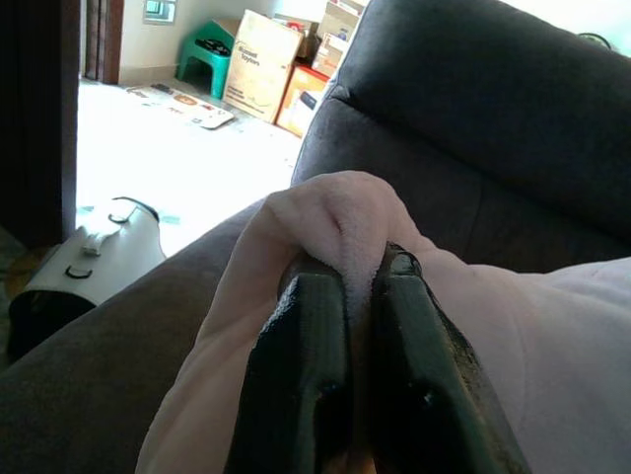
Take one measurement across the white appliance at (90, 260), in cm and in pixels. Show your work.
True size ~ 39.3 cm
Edge pixels: (8, 316), (158, 215)
Size in pixels = sqrt((158 - 8)**2 + (316 - 215)**2) = 181 px
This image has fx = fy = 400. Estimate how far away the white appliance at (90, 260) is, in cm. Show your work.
Depth = focal length * true size / size in pixels = 400 * 39.3 / 181 = 86.9 cm
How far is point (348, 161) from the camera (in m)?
0.586
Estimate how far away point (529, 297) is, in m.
0.120
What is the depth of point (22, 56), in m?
0.818
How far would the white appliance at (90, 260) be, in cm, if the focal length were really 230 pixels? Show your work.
Depth = focal length * true size / size in pixels = 230 * 39.3 / 181 = 49.9 cm
